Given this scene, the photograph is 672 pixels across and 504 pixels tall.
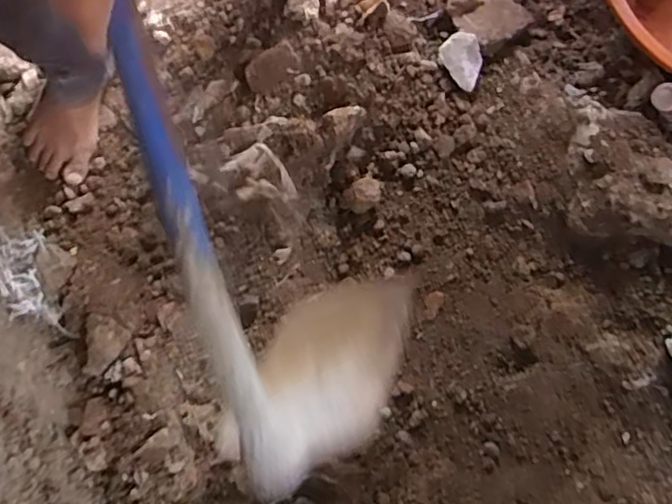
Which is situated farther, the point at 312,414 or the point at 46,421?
the point at 46,421

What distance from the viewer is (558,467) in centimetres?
86.0

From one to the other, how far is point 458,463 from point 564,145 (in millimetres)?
483

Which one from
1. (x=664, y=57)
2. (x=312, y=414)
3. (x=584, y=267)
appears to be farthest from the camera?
(x=584, y=267)

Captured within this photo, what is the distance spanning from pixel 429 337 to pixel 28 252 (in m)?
0.587

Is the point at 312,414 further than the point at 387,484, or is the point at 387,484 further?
the point at 387,484

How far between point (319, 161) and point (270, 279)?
190mm

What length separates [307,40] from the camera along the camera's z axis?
0.857 meters

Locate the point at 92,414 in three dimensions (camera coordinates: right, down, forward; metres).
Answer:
(-0.313, 0.203, 0.817)

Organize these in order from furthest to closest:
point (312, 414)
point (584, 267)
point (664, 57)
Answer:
point (584, 267), point (664, 57), point (312, 414)

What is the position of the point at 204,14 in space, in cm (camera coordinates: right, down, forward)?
(-20.6, -37.6, 90.0)

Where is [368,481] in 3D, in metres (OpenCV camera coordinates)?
(0.046, 0.304, 0.863)

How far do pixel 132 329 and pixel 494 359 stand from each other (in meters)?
0.514

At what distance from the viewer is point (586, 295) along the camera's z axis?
0.896 m

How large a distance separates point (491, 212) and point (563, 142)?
0.503ft

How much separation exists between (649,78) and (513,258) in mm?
339

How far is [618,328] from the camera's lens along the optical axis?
87.3 cm

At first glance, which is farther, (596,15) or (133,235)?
(596,15)

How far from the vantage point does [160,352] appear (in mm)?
822

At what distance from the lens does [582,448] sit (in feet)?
2.826

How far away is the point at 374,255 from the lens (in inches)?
36.58

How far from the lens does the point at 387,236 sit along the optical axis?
36.73 inches

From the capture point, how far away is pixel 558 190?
0.892m
